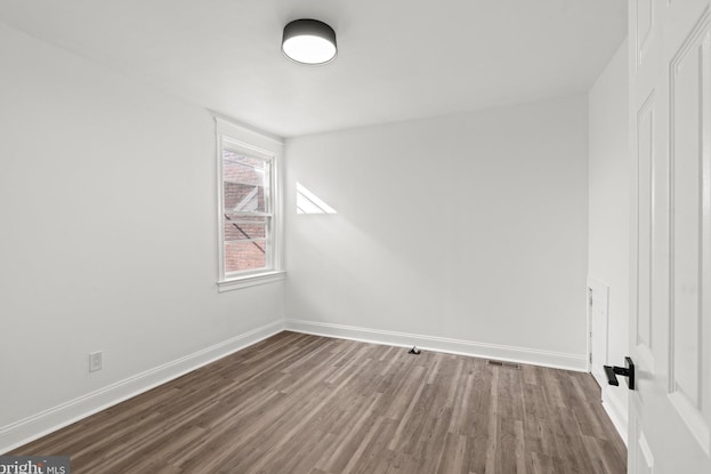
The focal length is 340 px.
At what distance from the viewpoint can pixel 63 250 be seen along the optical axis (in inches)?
92.5

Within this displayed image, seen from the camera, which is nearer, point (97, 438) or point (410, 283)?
point (97, 438)

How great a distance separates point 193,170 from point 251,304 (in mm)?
1642

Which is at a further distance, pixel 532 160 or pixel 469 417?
pixel 532 160

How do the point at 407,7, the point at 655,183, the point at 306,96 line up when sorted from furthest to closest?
the point at 306,96, the point at 407,7, the point at 655,183

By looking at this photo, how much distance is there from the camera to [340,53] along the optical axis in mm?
2399

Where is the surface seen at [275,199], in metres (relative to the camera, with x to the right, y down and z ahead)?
(-1.06, -0.50, 4.52)

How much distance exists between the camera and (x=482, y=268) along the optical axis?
3.57m

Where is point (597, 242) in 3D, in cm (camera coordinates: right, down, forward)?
(203, 5, 286)

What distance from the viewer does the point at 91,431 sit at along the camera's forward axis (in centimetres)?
227

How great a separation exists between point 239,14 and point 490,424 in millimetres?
3044

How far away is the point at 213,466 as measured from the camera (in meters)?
1.92

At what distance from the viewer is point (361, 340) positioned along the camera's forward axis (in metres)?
4.11

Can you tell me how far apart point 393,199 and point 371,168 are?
1.52 ft

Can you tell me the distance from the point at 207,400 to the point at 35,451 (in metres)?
0.99

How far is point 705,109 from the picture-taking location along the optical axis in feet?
1.69

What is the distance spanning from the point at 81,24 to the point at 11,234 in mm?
1355

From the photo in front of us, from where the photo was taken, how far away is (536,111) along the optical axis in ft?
10.9

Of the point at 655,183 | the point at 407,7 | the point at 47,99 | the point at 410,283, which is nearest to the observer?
the point at 655,183

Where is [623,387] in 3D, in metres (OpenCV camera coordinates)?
(1.75, 0.98, 2.22)

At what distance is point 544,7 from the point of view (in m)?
1.93

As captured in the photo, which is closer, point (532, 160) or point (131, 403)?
point (131, 403)

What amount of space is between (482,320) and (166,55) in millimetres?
3628
